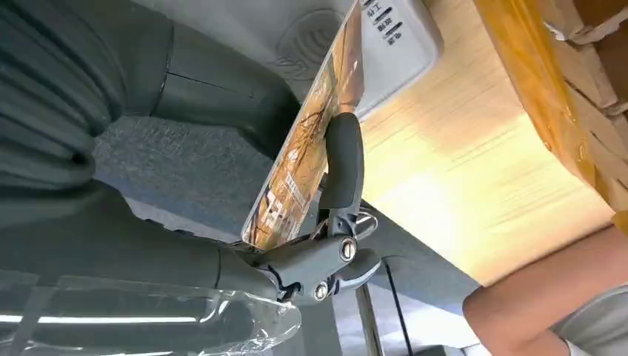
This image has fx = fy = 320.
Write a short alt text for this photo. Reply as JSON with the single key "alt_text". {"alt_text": "A dark gripper holding a thin, flat item with an orange and brown printed design beside a light wooden surface"}
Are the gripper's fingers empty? No, they're holding something.
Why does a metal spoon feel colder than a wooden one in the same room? Metal conducts heat away from your hand faster than wood does.
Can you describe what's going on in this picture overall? A dark mechanical gripper is holding a thin, flat item with an orange and brown printed design. Next to it are a light wood-coloured surface and a pale grey plastic object with dark slots. Part of a person's bare arm shows at the lower right, and clear plastic covers something at the lower left.
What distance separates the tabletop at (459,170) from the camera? 0.258 m
